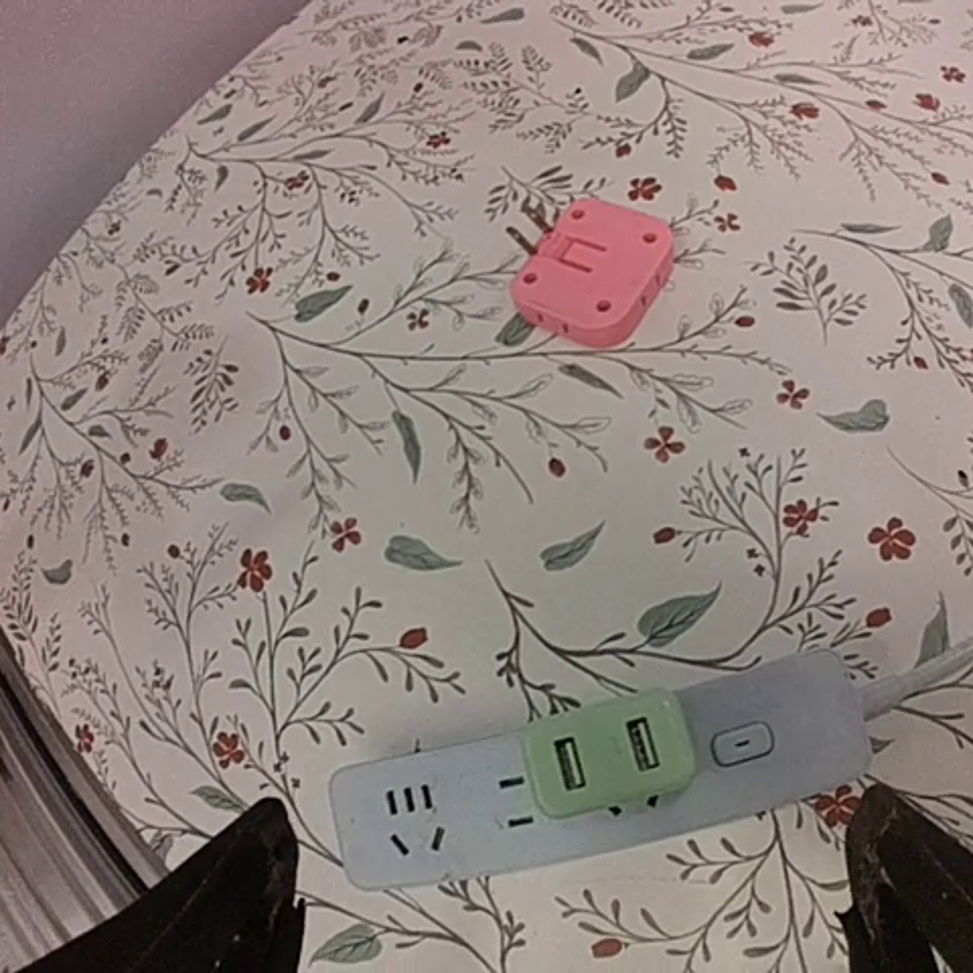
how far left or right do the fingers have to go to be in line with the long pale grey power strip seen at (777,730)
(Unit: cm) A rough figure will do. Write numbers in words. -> Right: six centimetres.
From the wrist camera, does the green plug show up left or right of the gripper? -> Right.
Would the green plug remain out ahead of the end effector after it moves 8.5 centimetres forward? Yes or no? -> No.
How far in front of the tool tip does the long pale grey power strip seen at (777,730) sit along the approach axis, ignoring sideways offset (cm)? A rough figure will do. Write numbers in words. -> Eight centimetres.
